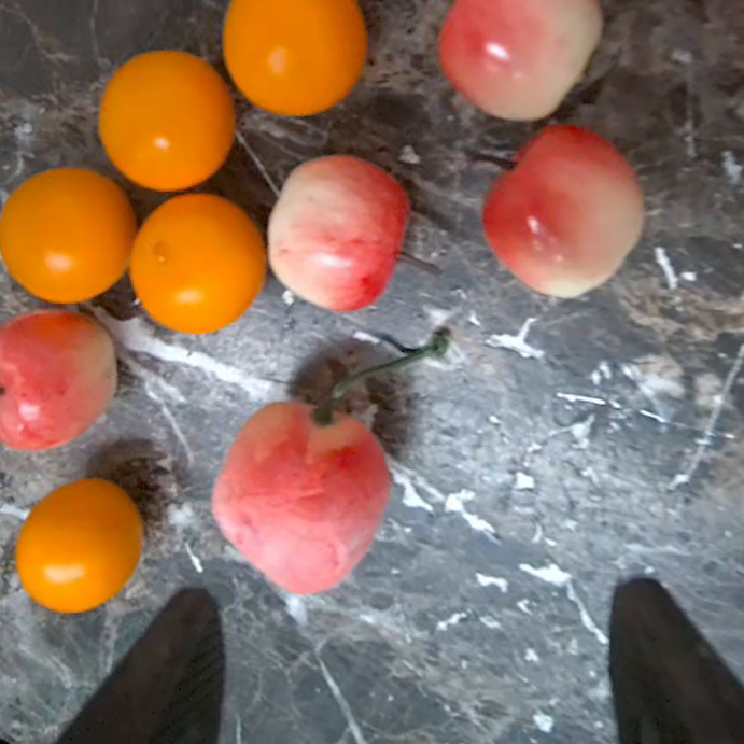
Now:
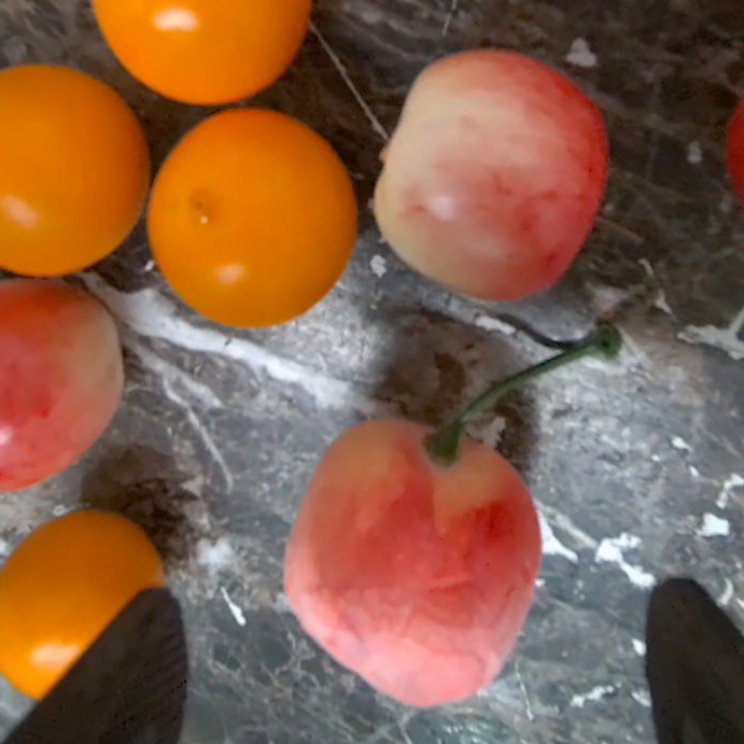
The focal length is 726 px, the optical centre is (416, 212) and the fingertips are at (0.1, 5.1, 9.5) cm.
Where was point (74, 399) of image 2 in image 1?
[82, 386]
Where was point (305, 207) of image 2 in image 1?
[230, 254]
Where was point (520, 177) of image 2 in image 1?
[339, 231]
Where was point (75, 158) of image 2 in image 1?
[90, 227]
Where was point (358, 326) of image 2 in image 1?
[276, 340]
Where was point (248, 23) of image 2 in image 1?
[195, 142]
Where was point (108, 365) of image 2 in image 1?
[106, 368]
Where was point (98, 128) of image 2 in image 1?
[104, 207]
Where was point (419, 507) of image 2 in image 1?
[296, 448]
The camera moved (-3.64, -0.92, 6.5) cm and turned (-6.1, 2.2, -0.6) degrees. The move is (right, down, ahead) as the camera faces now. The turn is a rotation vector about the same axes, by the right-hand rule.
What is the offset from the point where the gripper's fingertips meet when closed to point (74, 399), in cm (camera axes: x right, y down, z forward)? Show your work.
In image 1: (82, 386)
Lens distortion: small
Corrected for the turn = (82, 386) rotated by (6.1, -2.2, 0.6) degrees = (53, 305)
Parallax in y = 305 − 399 = -94 px
Pixels from centre = 305 − 212 = 93 px
Depth = (focal length × move down − pixels from centre × move ahead) ÷ parallax = (726 × (-0.92) − 93 × 6.5) ÷ (-94) = (-667.92 − 604.5) ÷ (-94) = -1272.42 ÷ (-94) = 13.5 cm
Right of the camera ≈ -6.4 cm
Down from the camera ≈ 3.3 cm
From the fingertips = (right, down, depth) − fingertips = (-6.4, 3.3, 13.5) − (0.1, 5.1, 9.5) = (-6.5, -1.8, 4.0) cm
Between the fingers? no
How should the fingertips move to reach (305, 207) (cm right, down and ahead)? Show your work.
In image 1: (230, 254)
Lens distortion: small
Corrected for the turn = (230, 254) rotated by (6.1, -2.2, 0.6) degrees = (200, 175)
Parallax in x = 200 − 305 = -105 px
Pixels from centre = 200 − 416 = -216 px
Depth = (focal length × move right − pixels from centre × move ahead) ÷ parallax = (726 × (-3.64) − (-216) × 6.5) ÷ (-105) = (-2642.64 − (-1404)) ÷ (-105) = -1238.64 ÷ (-105) = 11.8 cm
Right of the camera = (x − centre x) × depth ÷ focal length = (305 − 416) × 11.8 ÷ 726 = -1.8 cm
Down from the camera = (y − centre y) × depth ÷ focal length = (207 − 212) × 11.8 ÷ 726 = -0.1 cm
From the fingertips = (right, down, depth) − fingertips = (-1.8, -0.1, 11.8) − (0.1, 5.1, 9.5) = (-1.9, -5.2, 2.3) cm
Between the fingers? no
